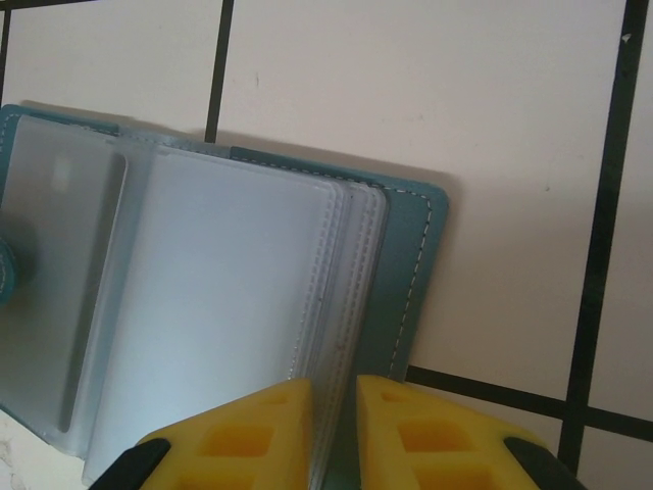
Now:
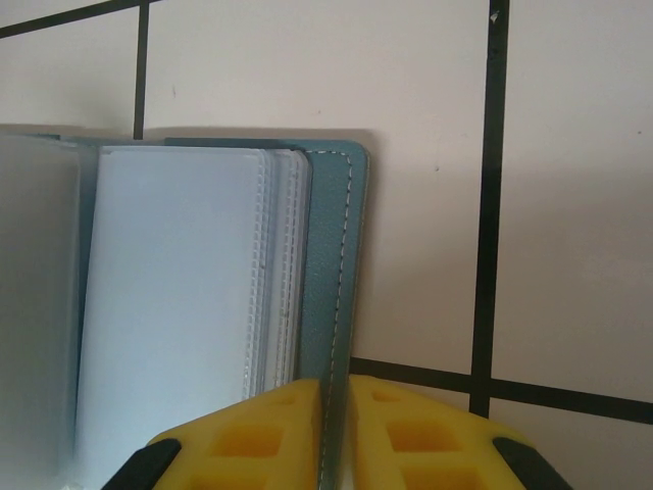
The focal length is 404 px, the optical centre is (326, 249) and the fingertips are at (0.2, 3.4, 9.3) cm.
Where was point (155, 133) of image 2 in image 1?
[223, 137]
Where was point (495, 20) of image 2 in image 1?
[627, 40]
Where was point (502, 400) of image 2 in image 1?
[598, 430]
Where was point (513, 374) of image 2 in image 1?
[612, 404]
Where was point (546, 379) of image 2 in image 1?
[646, 412]
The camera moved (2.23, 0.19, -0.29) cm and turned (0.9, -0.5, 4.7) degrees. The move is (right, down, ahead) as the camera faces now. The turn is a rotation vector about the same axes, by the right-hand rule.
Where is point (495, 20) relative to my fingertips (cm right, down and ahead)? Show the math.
In image 1: (627, 40)
Lens distortion: small
Corrected for the turn = (627, 40) rotated by (-0.9, 0.5, -4.7) degrees = (612, 23)
Disparity in x = 612 − 495 = 117 px
Pixels from centre = 612 − 326 = 286 px
Depth = (focal length × move right − pixels from centre × move ahead) / disparity = (404 × 2.23 − 286 × (-0.29)) / 117 = (900.92 − (-82.94)) / 117 = 983.86 / 117 = 8.4 cm
Right of the camera = (x − centre x) × depth / focal length = (495 − 326) × 8.4 / 404 = 3.5 cm
Down from the camera = (y − centre y) × depth / focal length = (20 − 249) × 8.4 / 404 = -4.8 cm
From the fingertips = (right, down, depth) − fingertips = (3.5, -4.8, 8.4) − (0.2, 3.4, 9.3) = (3.3, -8.2, -0.9) cm
Between the fingers? no
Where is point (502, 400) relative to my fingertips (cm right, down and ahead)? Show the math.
In image 1: (598, 430)
Lens distortion: small
Corrected for the turn = (598, 430) rotated by (-0.9, 0.5, -4.7) degrees = (619, 415)
Disparity in x = 619 − 502 = 117 px
Pixels from centre = 619 − 326 = 293 px
Depth = (focal length × move right − pixels from centre × move ahead) / disparity = (404 × 2.23 − 293 × (-0.29)) / 117 = (900.92 − (-84.97)) / 117 = 985.89 / 117 = 8.4 cm
Right of the camera = (x − centre x) × depth / focal length = (502 − 326) × 8.4 / 404 = 3.7 cm
Down from the camera = (y − centre y) × depth / focal length = (400 − 249) × 8.4 / 404 = 3.1 cm
From the fingertips = (right, down, depth) − fingertips = (3.7, 3.1, 8.4) − (0.2, 3.4, 9.3) = (3.5, -0.3, -0.9) cm
Between the fingers? maybe
